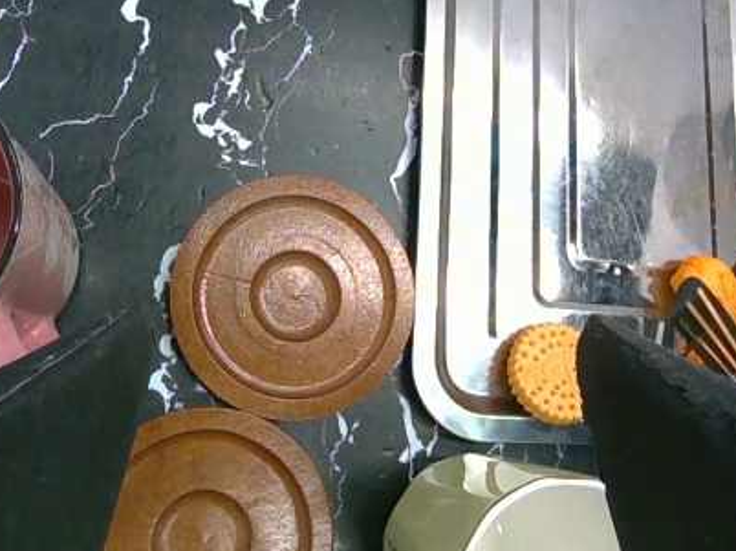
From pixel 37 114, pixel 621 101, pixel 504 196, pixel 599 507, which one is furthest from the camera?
pixel 621 101

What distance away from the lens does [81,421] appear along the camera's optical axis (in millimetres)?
114

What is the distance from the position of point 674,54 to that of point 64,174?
0.329 meters

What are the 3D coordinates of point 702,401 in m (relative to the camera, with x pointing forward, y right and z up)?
(0.097, 0.045, -0.017)

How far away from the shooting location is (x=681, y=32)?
0.400 metres

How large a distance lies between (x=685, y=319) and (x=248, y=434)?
0.221 m

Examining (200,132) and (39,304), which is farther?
(200,132)

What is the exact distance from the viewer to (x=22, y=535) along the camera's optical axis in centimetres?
9.6

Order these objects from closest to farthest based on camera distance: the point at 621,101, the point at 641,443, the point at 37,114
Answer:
the point at 641,443
the point at 37,114
the point at 621,101

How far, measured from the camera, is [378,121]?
1.150 ft

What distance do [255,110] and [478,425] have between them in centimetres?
18.0

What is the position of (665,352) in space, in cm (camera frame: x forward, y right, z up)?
(11.8, 4.9, -1.2)

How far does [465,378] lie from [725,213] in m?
0.179

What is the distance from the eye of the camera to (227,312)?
31.4 cm

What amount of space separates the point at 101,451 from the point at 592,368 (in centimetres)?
9.1

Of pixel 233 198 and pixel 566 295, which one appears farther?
pixel 566 295

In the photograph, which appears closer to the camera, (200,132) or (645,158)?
(200,132)

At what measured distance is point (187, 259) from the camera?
0.311 metres

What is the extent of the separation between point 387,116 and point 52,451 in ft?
0.900

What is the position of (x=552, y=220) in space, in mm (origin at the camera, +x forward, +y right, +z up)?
(366, 94, 28)

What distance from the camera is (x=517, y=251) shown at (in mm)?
359

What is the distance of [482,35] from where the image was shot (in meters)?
0.368

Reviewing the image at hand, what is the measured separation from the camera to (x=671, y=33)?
0.398 metres
